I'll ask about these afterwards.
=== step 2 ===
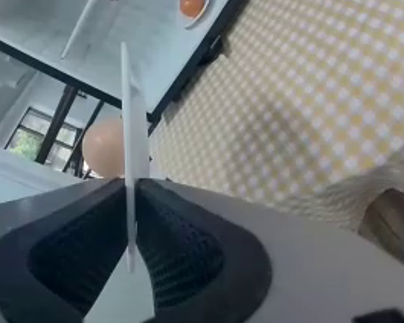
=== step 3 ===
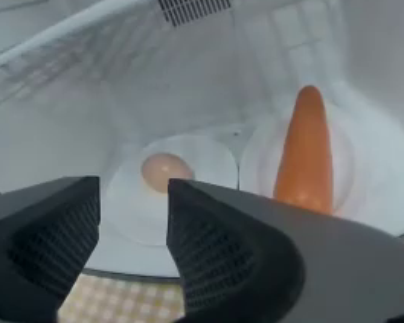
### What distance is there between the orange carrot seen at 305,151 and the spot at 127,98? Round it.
24 cm

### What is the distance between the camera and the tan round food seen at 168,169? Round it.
26 cm

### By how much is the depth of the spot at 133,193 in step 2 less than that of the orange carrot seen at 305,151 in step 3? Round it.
9 cm

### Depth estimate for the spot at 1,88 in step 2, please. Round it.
291 cm

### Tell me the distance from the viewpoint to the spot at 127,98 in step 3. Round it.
31 cm

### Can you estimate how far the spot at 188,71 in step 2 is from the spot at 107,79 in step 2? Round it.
17 cm

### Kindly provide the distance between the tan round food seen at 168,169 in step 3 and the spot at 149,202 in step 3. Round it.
4 cm

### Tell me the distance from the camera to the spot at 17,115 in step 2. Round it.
338 cm

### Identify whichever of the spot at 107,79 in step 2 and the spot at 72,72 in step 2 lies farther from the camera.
the spot at 107,79 in step 2

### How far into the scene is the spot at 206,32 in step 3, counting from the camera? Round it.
25 cm

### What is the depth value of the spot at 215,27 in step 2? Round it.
39 cm

